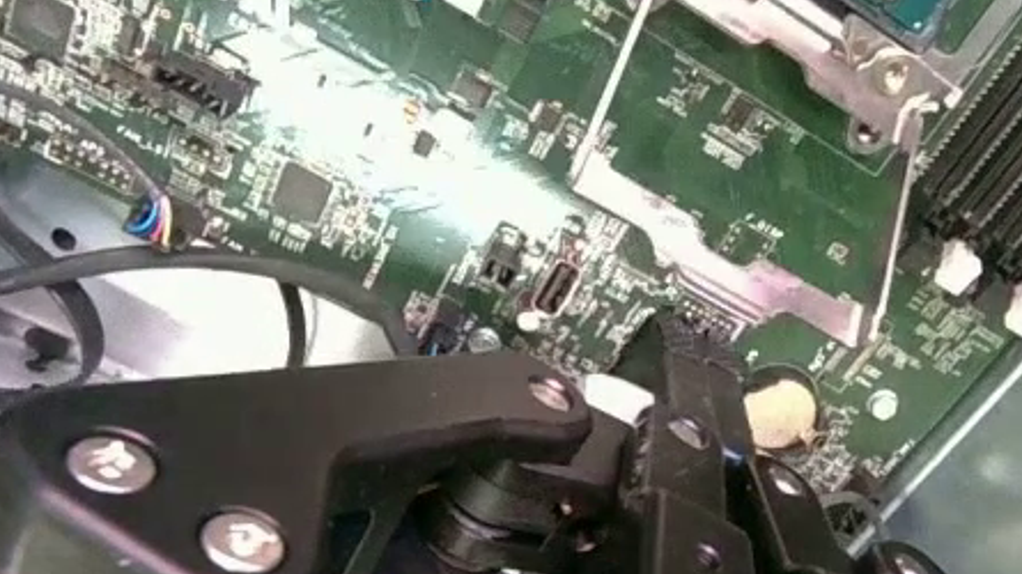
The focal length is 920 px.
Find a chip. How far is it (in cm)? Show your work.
Location: (40, 21)
Edge pixels: (8, 11), (71, 32)
Apparent span = √((71 - 8)² + (32 - 11)²) = 66 px
Real span ≈ 1.3 cm
Depth = focal length · real span / apparent span = 920 · 1.3 / 66 = 18.1 cm
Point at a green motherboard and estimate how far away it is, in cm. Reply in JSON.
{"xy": [403, 141], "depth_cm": 19.6}
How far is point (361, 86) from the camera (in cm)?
18.9
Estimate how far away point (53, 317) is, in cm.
23.3
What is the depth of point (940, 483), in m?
0.232
